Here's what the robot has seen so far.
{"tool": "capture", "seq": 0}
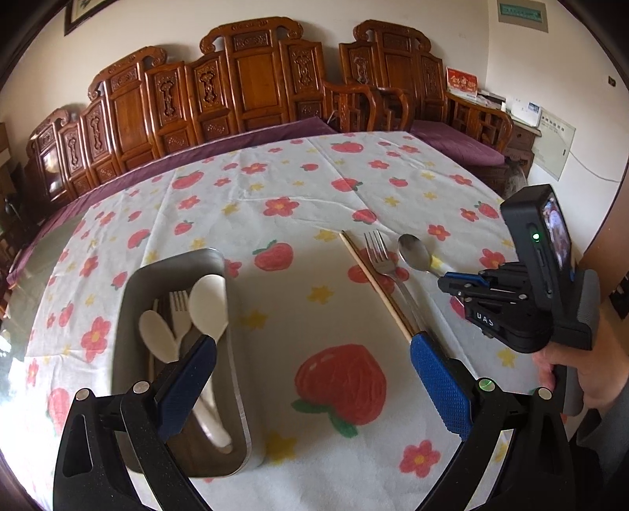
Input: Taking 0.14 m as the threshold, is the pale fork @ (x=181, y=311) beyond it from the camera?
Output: Yes
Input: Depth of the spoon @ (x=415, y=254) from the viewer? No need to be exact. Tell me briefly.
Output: The camera depth at the spoon @ (x=415, y=254) is 0.28 m.
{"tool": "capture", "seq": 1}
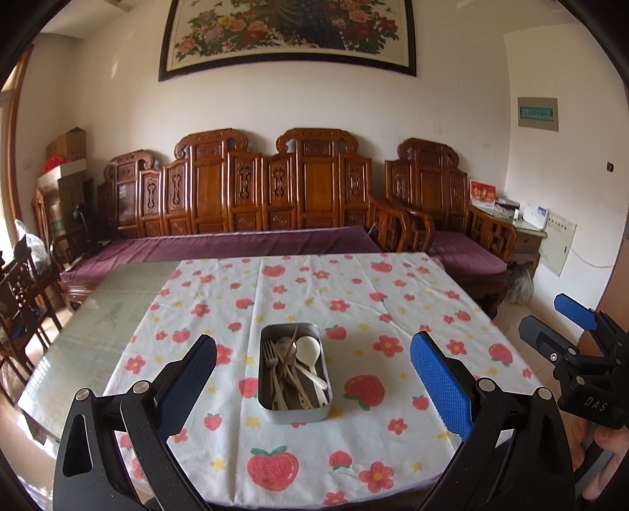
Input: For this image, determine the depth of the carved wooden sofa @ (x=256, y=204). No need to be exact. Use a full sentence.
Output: The camera is separated from the carved wooden sofa @ (x=256, y=204) by 1.47 m.
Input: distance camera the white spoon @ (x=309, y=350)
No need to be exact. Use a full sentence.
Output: From the look of it, the white spoon @ (x=309, y=350) is 0.49 m from the camera.
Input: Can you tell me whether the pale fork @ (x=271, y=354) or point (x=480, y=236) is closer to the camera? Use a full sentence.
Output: Comparing the pale fork @ (x=271, y=354) with point (x=480, y=236), the nearer to the camera is the pale fork @ (x=271, y=354).
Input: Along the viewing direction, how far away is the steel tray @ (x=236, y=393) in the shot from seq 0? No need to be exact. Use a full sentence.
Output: Seen from the camera, the steel tray @ (x=236, y=393) in the shot from seq 0 lies at a depth of 0.14 m.
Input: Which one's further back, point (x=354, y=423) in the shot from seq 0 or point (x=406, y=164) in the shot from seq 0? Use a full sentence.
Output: Looking at point (x=354, y=423) in the shot from seq 0 and point (x=406, y=164) in the shot from seq 0, the one further back is point (x=406, y=164) in the shot from seq 0.
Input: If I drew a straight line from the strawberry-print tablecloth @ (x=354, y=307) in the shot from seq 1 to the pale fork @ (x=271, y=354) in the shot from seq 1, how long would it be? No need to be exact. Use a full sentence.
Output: Measured in 3D, the distance from the strawberry-print tablecloth @ (x=354, y=307) in the shot from seq 1 to the pale fork @ (x=271, y=354) in the shot from seq 1 is 0.28 m.
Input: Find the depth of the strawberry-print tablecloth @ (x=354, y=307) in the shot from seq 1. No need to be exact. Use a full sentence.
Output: Looking through the camera, the strawberry-print tablecloth @ (x=354, y=307) in the shot from seq 1 is about 0.66 m away.
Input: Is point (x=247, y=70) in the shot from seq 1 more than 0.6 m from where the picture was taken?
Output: Yes
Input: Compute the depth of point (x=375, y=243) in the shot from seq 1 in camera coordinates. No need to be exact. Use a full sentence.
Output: The range from the camera to point (x=375, y=243) in the shot from seq 1 is 1.33 m.
